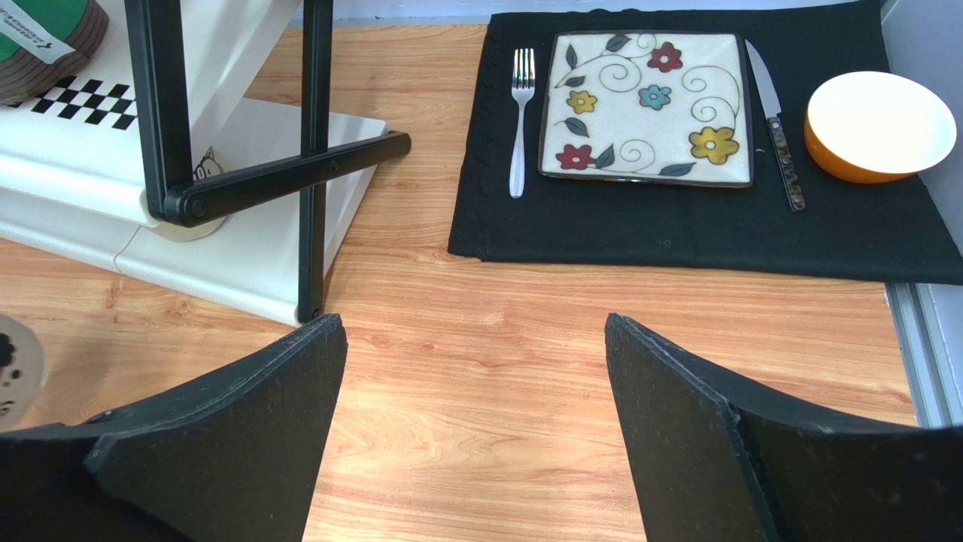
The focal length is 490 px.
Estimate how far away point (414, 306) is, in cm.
48.1
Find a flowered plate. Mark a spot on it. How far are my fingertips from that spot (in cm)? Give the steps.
Where the fingertips would meet: at (473, 325), depth: about 14.9 cm
Flowered plate: at (647, 104), depth: about 53.4 cm
Ahead = object depth - fingertip depth = 53.4 - 14.9 = 38.5 cm
Right of the fingertips: about 19.1 cm
Down from the fingertips: about -19.9 cm
Total distance = sqrt(ahead^2 + right^2 + down^2) = sqrt(38.5^2 + 19.1^2 + (-19.9)^2) = 47.4 cm
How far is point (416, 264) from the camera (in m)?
0.501
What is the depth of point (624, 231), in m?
0.474
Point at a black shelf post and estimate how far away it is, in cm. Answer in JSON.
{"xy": [185, 204], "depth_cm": 28.5}
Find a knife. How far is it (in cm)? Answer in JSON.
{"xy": [764, 81], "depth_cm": 53.1}
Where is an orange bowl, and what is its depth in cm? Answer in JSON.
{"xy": [881, 125], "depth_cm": 45.2}
